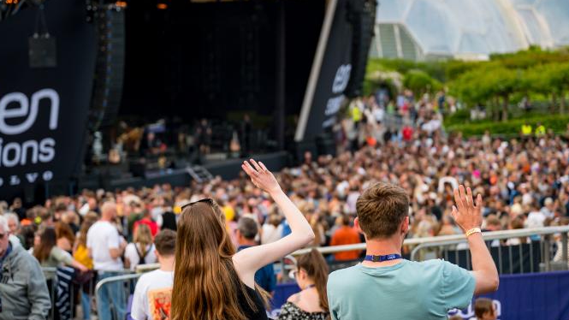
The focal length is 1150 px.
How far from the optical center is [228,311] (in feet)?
14.4

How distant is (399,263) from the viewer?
418 centimetres

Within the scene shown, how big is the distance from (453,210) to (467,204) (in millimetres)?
66

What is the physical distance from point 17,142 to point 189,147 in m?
8.56

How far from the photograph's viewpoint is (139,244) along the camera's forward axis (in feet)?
37.1

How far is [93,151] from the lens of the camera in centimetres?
2568

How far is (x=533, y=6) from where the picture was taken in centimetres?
7750

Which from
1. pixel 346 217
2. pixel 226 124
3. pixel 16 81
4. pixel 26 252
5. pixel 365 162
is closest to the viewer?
pixel 26 252

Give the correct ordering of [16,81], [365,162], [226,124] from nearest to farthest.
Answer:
[16,81]
[365,162]
[226,124]

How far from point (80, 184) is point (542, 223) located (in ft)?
37.6

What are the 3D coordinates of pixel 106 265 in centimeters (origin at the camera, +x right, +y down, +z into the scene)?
(-177, 105, 1145)

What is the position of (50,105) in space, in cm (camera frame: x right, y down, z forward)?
(-442, -102, 2168)

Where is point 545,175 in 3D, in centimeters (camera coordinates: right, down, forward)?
(488, 30, 2149)

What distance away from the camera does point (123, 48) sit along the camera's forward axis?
884 inches

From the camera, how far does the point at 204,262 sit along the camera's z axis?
446 centimetres

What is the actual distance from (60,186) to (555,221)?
39.2 ft

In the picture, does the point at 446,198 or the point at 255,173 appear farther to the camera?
the point at 446,198

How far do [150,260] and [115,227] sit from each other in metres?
0.58

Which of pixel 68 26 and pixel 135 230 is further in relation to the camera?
pixel 68 26

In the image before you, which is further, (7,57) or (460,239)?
(7,57)

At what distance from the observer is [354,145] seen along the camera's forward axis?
35.8 meters

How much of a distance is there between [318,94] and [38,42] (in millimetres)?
11605

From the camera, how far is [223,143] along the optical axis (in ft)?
102
